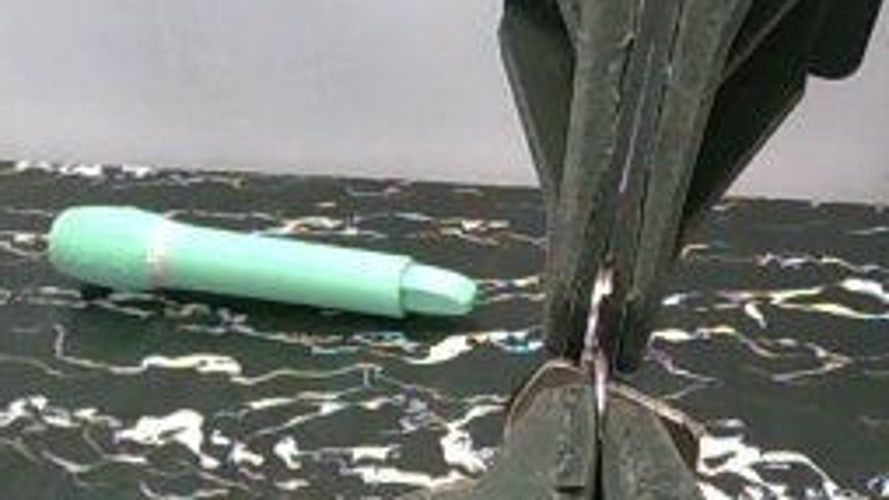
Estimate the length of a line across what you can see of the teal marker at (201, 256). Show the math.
Actual size ≈ 23.2 cm
Edge pixels: (49, 243), (471, 281)
Size in pixels = sqrt((471 - 49)^2 + (281 - 243)^2) = 424 px
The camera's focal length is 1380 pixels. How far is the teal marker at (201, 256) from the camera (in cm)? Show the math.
Distance = focal length * actual size / size in pixels = 1380 * 23.2 / 424 = 75.5 cm
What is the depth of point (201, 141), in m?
0.91
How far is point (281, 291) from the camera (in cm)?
72.1
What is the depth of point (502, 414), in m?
0.65
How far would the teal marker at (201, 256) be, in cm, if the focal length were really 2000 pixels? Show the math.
Distance = focal length * actual size / size in pixels = 2000 * 23.2 / 424 = 109.4 cm
